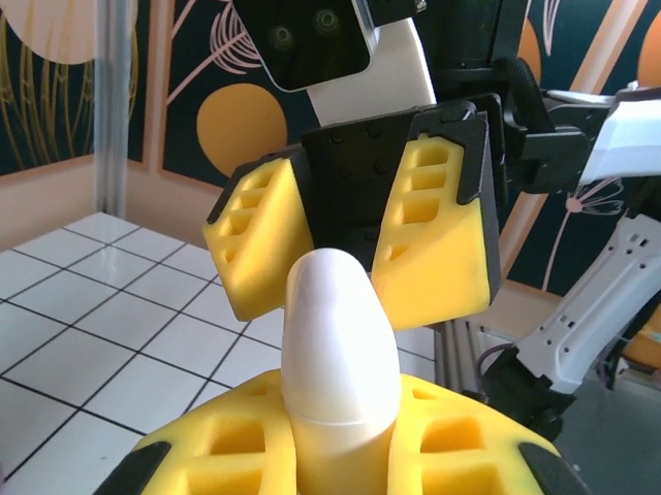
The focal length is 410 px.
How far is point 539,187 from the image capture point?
24.4 centimetres

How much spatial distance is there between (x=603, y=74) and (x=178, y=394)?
73.8cm

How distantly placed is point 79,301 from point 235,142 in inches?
14.86

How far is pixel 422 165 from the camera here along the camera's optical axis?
5.17 inches

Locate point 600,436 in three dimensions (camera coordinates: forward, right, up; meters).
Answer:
(0.604, 0.407, -0.280)

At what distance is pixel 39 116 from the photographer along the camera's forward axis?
0.639 metres

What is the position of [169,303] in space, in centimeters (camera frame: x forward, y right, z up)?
(62.3, -24.3, -8.2)

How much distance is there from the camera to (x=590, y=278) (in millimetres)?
419

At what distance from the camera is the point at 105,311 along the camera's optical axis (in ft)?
1.875

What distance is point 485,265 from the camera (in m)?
0.110

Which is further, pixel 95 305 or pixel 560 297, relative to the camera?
pixel 560 297

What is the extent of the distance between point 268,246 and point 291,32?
78 millimetres

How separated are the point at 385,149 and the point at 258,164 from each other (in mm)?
51

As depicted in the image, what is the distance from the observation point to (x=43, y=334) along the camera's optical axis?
20.02 inches

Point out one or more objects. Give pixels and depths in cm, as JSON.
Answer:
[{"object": "charging case", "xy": [339, 350], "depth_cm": 6.6}]

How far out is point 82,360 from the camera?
1.605ft

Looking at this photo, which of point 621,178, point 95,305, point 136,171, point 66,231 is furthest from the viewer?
point 136,171

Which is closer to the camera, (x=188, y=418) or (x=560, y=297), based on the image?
(x=188, y=418)
